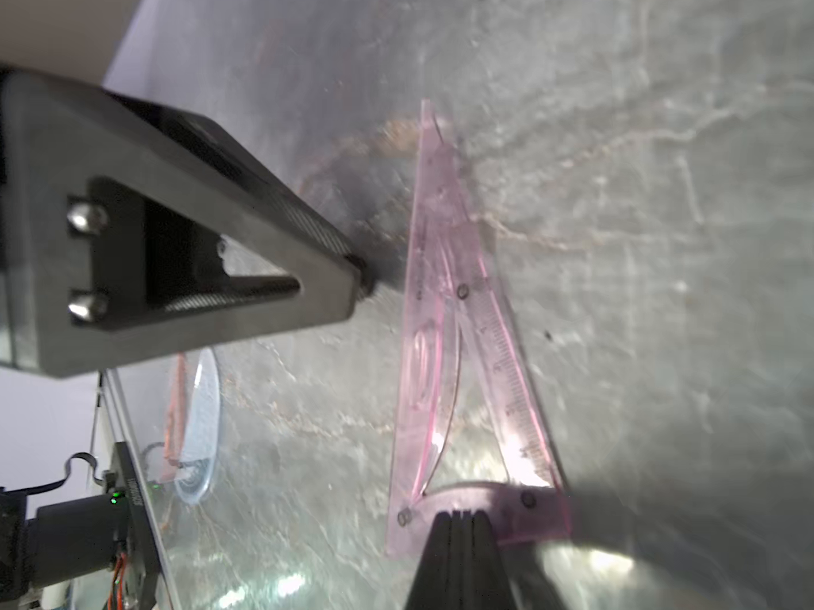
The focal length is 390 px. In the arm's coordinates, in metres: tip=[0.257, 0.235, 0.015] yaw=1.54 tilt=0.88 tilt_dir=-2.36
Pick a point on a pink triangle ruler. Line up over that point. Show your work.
Pink triangle ruler: pixel (455, 306)
Spot straight below the gripper: (483, 524)
Gap right in the image ≈ -0.011 m
Gap up in the image ≈ 0.055 m
Image right, in the arm's axes = (cos(yaw), sin(yaw)) = (cos(1.54), sin(1.54)) = (0.031, 1.000)
Image up, in the arm's axes = (-sin(yaw), cos(yaw)) = (-1.000, 0.031)
Move = gap right × image right + gap up × image up = -0.011 × (0.031, 1.000) + 0.055 × (-1.000, 0.031) = (-0.055, -0.009) m
Goal = tip + move = (0.257, 0.235) + (-0.055, -0.009) = (0.202, 0.226) m
Length of the move = √((-0.055)² + (-0.009)²) = 0.056 m
Lined up before moving (within 0.02 m)? 0.056 ≥ 0.02, so no
